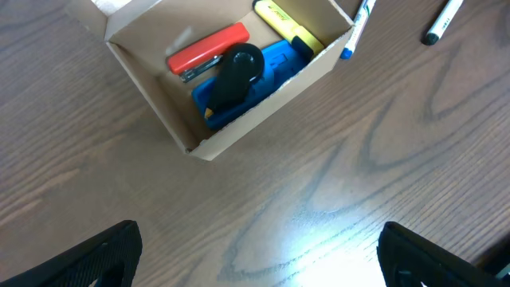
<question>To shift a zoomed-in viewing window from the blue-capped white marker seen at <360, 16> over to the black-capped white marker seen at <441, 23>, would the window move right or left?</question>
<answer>Right</answer>
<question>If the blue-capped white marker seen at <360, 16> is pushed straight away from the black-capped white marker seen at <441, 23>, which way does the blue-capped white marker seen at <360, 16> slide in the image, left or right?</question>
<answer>Left</answer>
